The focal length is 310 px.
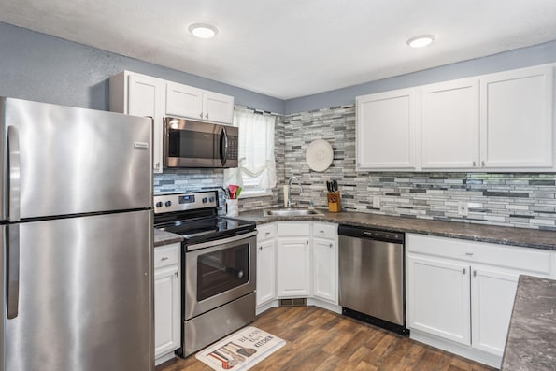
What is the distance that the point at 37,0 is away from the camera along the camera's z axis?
5.76ft

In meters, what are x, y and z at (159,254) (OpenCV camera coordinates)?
(-0.82, 0.47, 2.13)

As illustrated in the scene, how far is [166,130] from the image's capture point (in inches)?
99.1

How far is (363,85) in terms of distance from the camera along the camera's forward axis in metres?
3.48

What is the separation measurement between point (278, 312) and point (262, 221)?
3.09 feet

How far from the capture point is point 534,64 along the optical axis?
2465 millimetres

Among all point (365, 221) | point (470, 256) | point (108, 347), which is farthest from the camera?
point (365, 221)

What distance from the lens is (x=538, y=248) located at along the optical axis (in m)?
2.06

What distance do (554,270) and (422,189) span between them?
120 cm

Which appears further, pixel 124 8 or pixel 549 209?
pixel 549 209

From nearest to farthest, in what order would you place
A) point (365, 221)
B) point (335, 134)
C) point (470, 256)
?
point (470, 256) → point (365, 221) → point (335, 134)

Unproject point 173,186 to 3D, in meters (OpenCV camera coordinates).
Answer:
(-0.97, 0.01, 2.88)

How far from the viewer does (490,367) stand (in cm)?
228

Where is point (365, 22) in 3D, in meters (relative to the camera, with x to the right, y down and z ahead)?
(0.58, -1.08, 2.07)

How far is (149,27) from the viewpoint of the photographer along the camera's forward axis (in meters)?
2.09

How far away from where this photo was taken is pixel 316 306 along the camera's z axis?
3.24 m

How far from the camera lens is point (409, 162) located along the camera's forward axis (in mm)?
2895

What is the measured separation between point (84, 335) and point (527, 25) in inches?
131

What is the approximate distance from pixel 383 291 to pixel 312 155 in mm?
1800

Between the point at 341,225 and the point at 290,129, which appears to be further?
the point at 290,129

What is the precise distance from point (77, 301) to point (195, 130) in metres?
1.57

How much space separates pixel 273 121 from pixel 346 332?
2528 mm

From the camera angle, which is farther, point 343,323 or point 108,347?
point 343,323
